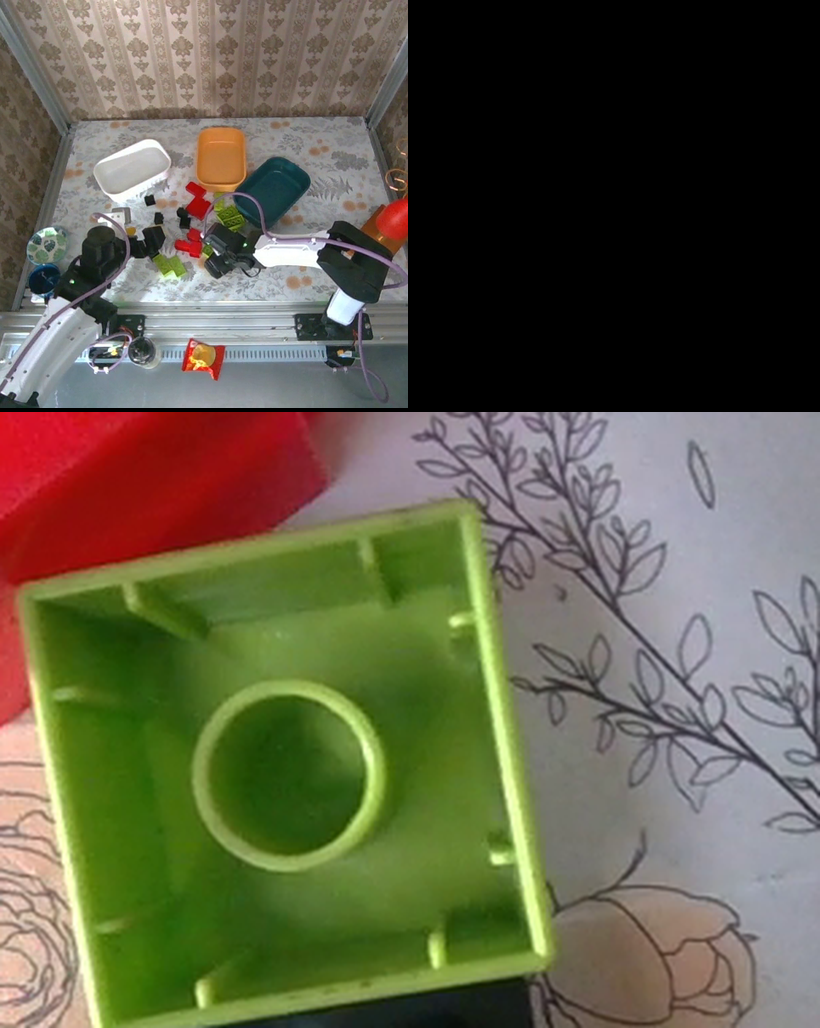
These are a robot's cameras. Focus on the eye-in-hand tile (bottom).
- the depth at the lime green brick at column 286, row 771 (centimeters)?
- I'd say 9.0 centimeters.
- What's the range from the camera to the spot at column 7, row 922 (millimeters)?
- Roughly 94 millimeters from the viewpoint.
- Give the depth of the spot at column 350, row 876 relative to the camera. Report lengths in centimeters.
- It's roughly 9.2 centimeters from the lens.
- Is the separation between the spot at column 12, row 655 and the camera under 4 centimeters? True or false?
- false
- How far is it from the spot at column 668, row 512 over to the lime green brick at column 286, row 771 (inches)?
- Just about 1.6 inches.
